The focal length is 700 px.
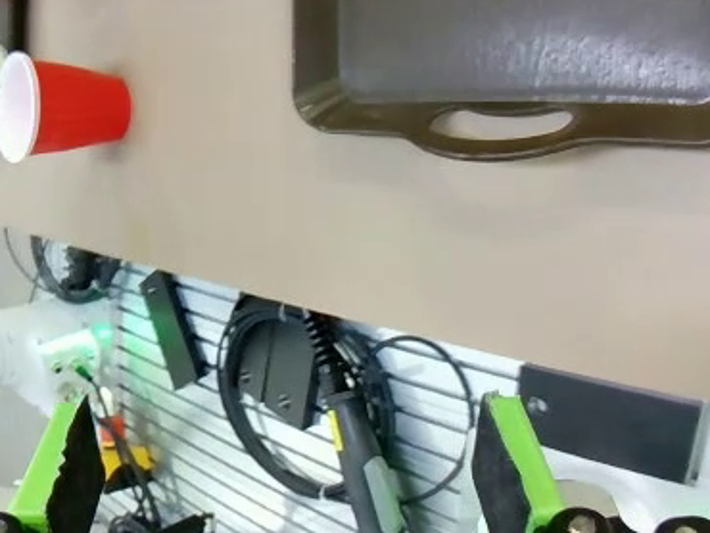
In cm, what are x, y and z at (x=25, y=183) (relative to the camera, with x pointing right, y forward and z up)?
(-41.0, 79.8, 10.1)

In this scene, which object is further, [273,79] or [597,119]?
[273,79]

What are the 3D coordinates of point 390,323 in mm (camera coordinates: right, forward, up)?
(23, 449, -37)

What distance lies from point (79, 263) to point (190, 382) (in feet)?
0.88

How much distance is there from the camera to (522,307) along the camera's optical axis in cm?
38.4

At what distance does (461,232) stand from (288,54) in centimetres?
18.3

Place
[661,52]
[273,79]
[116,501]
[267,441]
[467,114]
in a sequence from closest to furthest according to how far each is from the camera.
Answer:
[661,52]
[467,114]
[273,79]
[267,441]
[116,501]

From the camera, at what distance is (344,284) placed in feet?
1.54

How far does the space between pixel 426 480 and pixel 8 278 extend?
10.579 ft

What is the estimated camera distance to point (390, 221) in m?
0.44

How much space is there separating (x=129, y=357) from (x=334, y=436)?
436mm

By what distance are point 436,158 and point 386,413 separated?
311 millimetres

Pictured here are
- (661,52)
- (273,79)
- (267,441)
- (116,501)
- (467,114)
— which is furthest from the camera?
(116,501)

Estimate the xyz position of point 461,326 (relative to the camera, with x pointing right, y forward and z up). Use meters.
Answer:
(0.064, 0.413, -0.036)

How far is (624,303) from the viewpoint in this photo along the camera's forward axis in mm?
343

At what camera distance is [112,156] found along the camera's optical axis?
65.2 centimetres

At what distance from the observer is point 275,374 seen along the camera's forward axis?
0.73 meters

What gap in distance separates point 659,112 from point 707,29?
47 millimetres

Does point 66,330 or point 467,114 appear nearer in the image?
point 467,114

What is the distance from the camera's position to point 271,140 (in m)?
0.50

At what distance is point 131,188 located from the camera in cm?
63.3

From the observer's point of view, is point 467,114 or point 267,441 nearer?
point 467,114

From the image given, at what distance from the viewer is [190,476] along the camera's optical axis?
88.8cm
